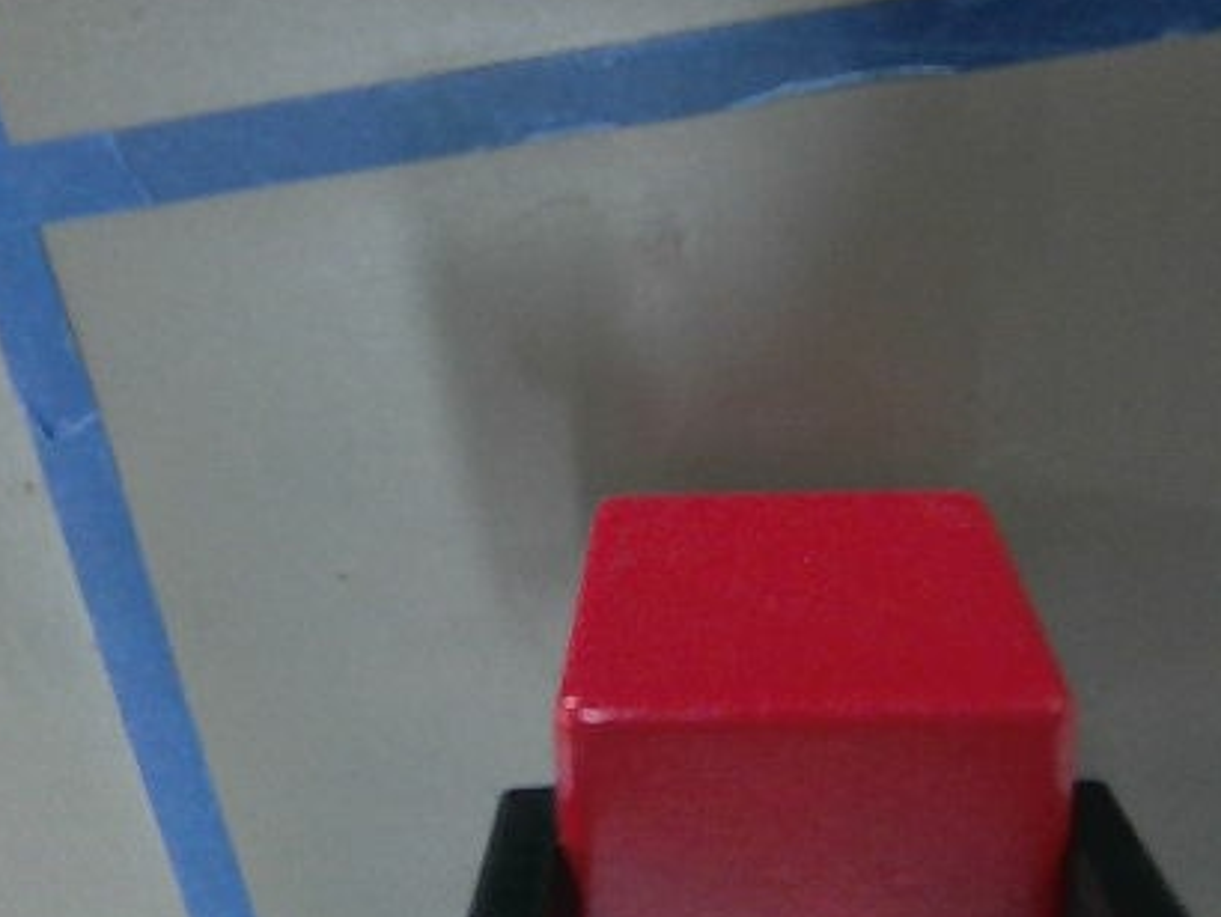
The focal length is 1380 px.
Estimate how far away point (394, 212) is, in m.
0.172
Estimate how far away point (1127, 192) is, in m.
0.169
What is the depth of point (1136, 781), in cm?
19.5
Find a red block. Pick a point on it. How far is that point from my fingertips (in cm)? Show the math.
Where the fingertips would meet: pixel (800, 860), depth ~ 16.0 cm
Red block: pixel (814, 701), depth ~ 13.3 cm
Forward = object depth - fingertip depth = 13.3 - 16.0 = -2.7 cm
Right of the fingertips ~ -0.1 cm
Down from the fingertips ~ -2.5 cm
Total distance = sqrt(forward**2 + right**2 + down**2) = sqrt((-2.7)**2 + (-0.1)**2 + (-2.5)**2) = 3.7 cm
